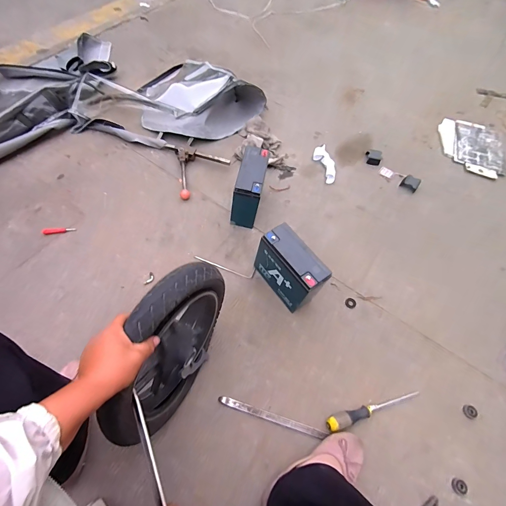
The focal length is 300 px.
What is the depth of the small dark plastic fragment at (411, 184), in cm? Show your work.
Opposite edges: (401, 179), (418, 187)
True size ≈ 6.7 cm
Apparent size = sqrt((418 - 401)^2 + (187 - 179)^2) = 19 px
Depth = focal length * true size / apparent size = 300 * 6.7 / 19 = 105.8 cm
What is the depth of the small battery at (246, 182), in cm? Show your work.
Opposite edges: (258, 147), (239, 226)
True size ≈ 24.9 cm
Apparent size = sqrt((258 - 239)^2 + (226 - 147)^2) = 81 px
Depth = focal length * true size / apparent size = 300 * 24.9 / 81 = 92.2 cm
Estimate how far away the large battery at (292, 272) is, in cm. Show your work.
Opposite edges: (261, 237), (315, 294)
True size ≈ 20.7 cm
Apparent size = sqrt((315 - 261)^2 + (294 - 237)^2) = 79 px
Depth = focal length * true size / apparent size = 300 * 20.7 / 79 = 78.6 cm
